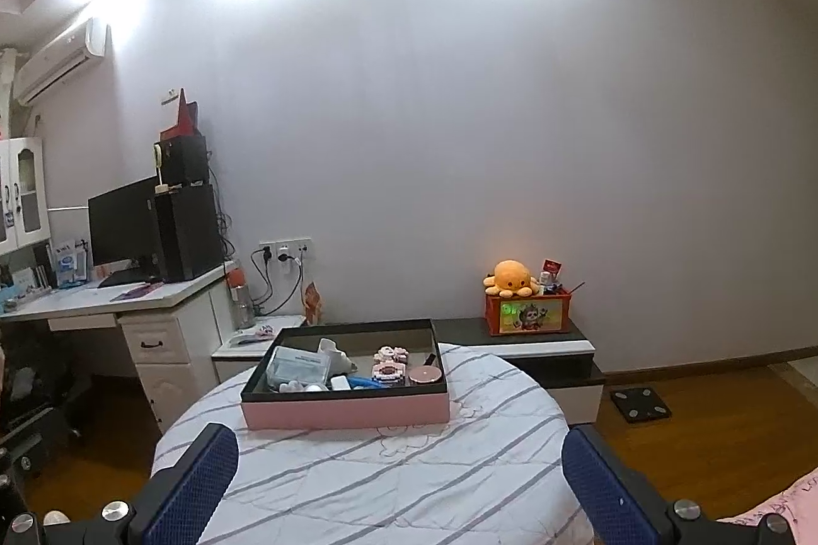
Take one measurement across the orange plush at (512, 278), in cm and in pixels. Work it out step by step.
True size ≈ 19.8 cm
Edge pixels: (483, 280), (533, 277)
Apparent size = √((533 - 483)² + (280 - 277)²) = 50 px
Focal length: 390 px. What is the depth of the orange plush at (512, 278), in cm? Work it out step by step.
Depth = focal length · true size / apparent size = 390 · 19.8 / 50 = 154.4 cm
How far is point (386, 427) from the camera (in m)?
0.502
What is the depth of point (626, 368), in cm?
171.9
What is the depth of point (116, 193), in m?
1.437
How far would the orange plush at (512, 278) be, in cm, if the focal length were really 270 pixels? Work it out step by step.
Depth = focal length · true size / apparent size = 270 · 19.8 / 50 = 106.9 cm
